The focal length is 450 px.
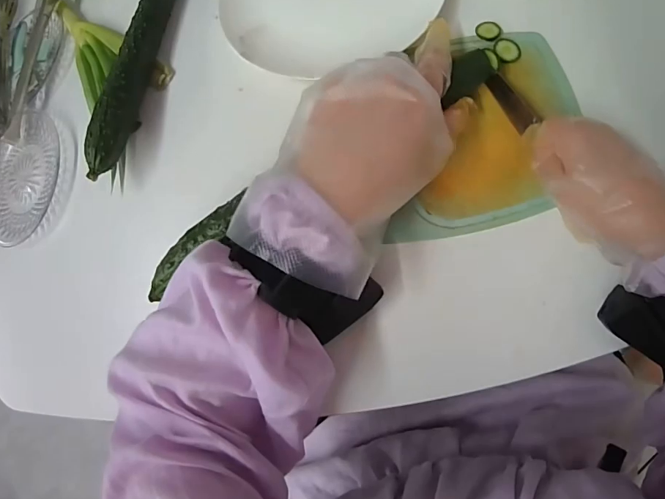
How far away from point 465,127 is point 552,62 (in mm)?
101

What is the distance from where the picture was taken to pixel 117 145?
33.5 cm

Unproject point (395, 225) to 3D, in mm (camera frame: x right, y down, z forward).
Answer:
(44, -17, 313)

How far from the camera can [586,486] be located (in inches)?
9.29

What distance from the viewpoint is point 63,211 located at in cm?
38.8

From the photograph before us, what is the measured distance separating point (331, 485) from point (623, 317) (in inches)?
13.11

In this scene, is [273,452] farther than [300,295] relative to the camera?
Yes

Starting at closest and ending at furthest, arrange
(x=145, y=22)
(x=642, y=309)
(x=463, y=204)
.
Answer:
(x=642, y=309) → (x=463, y=204) → (x=145, y=22)

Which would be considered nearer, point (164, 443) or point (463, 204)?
point (164, 443)

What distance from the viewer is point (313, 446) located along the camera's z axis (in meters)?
0.459

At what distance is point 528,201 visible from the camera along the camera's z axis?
11.56 inches

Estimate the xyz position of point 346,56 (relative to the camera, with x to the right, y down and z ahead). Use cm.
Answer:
(1.0, -15.0, 33.1)

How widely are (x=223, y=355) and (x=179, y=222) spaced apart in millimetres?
154

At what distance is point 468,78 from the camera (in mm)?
285

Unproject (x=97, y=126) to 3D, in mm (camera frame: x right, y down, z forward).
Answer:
(-196, -94, 327)

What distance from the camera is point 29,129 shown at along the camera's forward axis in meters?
0.408

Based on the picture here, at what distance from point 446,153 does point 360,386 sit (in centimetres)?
16.7

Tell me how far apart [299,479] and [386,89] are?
0.399 m

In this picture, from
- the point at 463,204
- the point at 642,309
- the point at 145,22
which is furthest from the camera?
the point at 145,22

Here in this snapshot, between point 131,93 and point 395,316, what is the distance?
0.914ft

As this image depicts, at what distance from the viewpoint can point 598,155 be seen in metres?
0.222

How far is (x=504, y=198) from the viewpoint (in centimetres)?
29.7

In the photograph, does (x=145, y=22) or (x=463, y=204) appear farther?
(x=145, y=22)
